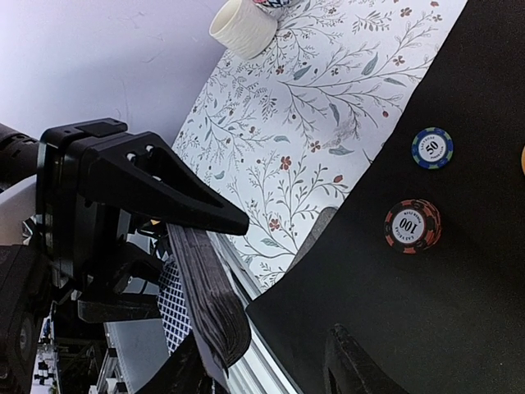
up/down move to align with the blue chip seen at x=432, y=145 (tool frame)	up: 0.04m
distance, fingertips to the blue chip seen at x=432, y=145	0.21m
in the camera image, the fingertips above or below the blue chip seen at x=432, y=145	below
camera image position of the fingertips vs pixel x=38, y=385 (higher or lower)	higher
